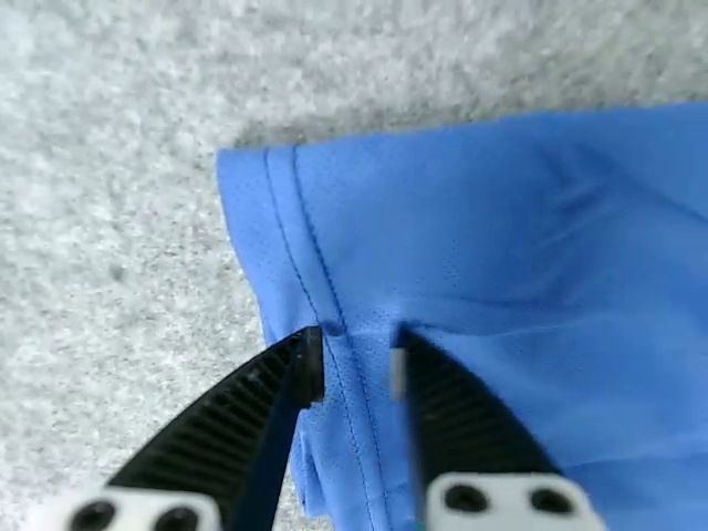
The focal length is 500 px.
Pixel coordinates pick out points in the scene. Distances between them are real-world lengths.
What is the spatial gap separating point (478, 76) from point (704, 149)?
0.050 m

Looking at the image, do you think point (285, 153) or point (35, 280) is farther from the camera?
point (35, 280)

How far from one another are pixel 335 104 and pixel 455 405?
67 mm

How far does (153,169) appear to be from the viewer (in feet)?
0.383

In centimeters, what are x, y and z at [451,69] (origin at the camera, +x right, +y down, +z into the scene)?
(2.3, -4.0, 10.5)

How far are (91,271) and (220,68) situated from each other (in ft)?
0.209

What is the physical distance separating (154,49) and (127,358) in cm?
8.6

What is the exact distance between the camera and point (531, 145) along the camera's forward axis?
10.7 centimetres

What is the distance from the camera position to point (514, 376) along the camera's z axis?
0.135m

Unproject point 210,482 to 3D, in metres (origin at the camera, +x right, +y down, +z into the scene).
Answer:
(-0.021, 0.035, 0.080)

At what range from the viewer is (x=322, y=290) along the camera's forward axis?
12.5 centimetres

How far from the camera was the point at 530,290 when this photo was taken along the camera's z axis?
125 millimetres

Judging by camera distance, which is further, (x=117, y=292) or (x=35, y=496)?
(x=35, y=496)

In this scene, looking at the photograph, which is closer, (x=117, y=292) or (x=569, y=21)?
(x=569, y=21)

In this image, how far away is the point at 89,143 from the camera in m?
0.113

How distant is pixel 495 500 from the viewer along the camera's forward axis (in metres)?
0.073

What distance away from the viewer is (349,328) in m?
0.130

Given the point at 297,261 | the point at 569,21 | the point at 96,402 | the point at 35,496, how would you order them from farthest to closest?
the point at 35,496 > the point at 96,402 > the point at 297,261 > the point at 569,21

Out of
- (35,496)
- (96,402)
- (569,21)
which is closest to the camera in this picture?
(569,21)

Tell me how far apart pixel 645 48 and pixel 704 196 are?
0.115ft

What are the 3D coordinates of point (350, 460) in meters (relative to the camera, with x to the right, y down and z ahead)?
(0.002, 0.061, 0.153)

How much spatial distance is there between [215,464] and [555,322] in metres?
0.089

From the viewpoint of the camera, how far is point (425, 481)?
0.078m
